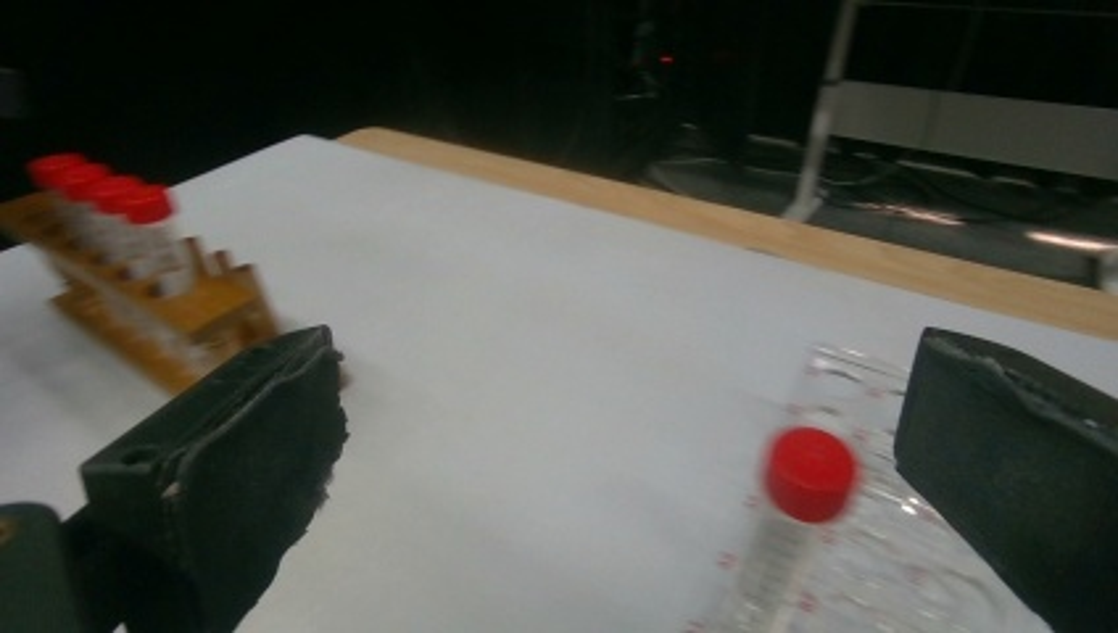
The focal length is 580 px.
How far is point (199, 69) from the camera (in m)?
1.12
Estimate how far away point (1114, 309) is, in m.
0.39
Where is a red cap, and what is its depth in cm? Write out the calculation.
Position in the image: (813, 465)
Endpoints: (789, 515), (830, 432)
Apparent span = sqrt((830 - 789)^2 + (515 - 432)^2) = 93 px
Actual span: about 2.2 cm
Distance = focal length * actual span / apparent span = 580 * 2.2 / 93 = 13.7 cm
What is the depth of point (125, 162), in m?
1.04
